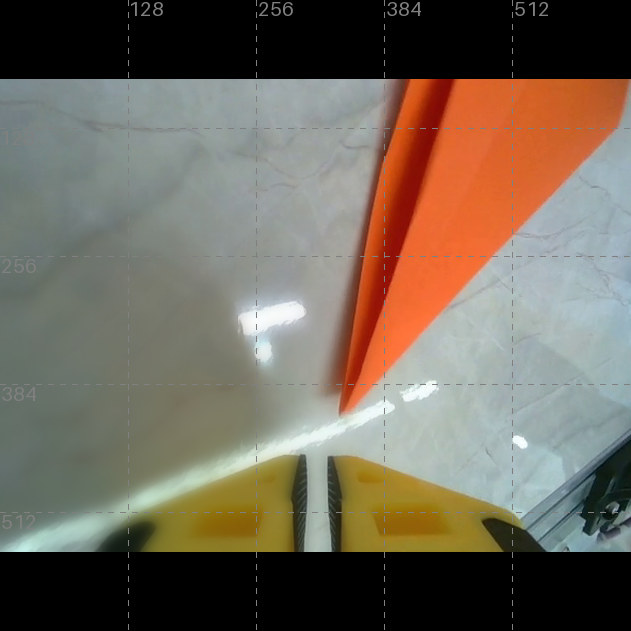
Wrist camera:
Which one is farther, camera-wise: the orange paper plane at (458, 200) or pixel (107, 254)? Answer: the orange paper plane at (458, 200)
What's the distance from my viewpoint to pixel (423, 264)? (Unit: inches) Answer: about 4.3 inches
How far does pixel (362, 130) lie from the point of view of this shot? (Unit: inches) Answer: about 3.4 inches
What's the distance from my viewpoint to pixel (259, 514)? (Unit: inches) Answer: about 2.7 inches
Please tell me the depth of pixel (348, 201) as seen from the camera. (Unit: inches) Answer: about 3.5 inches
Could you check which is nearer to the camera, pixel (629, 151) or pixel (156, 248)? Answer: pixel (156, 248)
